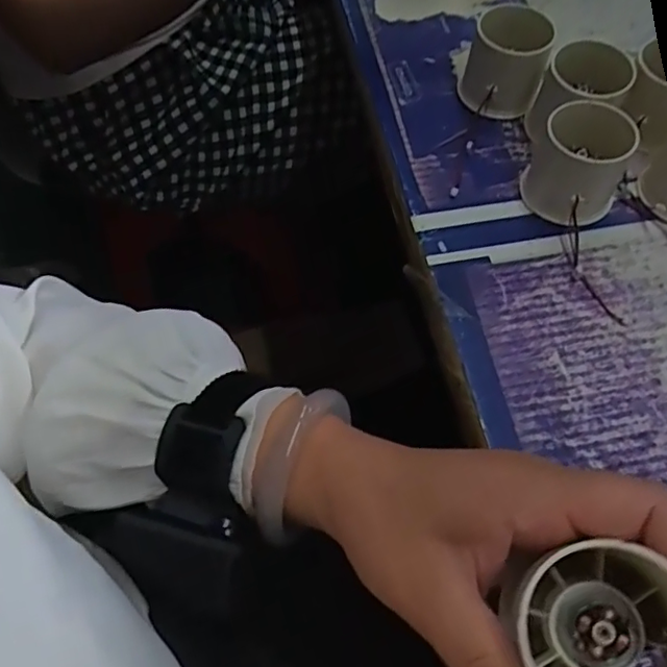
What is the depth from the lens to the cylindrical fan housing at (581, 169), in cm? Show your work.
Edges: (605, 103), (551, 221)
Actual span parallel to the image plane ≈ 7.8 cm
Span in pixels = √((605 − 551)² + (221 − 103)²) = 130 px
Focal length ≈ 610 px
Depth = focal length × actual span / span in pixels = 610 × 7.8 / 130 = 36.6 cm
